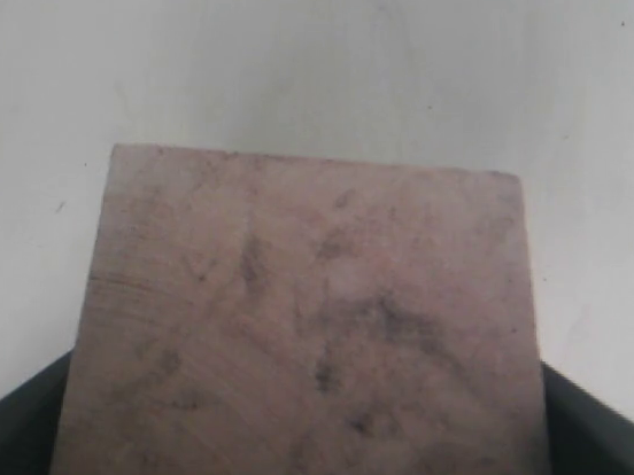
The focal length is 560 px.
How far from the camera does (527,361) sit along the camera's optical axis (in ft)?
0.29

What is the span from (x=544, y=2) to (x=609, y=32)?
2.5 centimetres

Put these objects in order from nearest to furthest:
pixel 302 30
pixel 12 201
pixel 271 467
pixel 271 467, pixel 12 201, pixel 302 30

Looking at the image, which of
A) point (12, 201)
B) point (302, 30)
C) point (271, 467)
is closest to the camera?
point (271, 467)

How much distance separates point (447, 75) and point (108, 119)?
0.394 feet

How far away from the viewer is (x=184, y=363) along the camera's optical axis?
0.279ft

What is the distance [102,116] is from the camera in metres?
0.19

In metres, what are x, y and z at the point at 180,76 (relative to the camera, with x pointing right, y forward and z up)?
(-0.049, 0.200, 0.058)

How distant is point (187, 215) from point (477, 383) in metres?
0.05

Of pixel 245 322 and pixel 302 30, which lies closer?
pixel 245 322

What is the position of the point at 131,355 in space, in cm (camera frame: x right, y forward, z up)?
(-2.8, 8.5, -1.8)

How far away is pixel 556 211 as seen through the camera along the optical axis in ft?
0.62

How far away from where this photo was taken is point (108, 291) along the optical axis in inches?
3.46

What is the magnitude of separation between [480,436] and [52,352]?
0.432 feet

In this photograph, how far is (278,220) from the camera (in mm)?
93

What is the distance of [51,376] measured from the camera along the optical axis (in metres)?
0.09

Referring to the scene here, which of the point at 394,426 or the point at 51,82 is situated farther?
the point at 51,82

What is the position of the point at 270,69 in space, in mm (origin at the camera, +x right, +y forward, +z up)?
(-17, 202, 60)

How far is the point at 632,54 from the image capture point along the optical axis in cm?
20.9

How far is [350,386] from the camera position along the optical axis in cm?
8.5

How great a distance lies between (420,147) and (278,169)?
0.11 meters

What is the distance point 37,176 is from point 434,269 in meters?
0.15

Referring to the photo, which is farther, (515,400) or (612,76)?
(612,76)
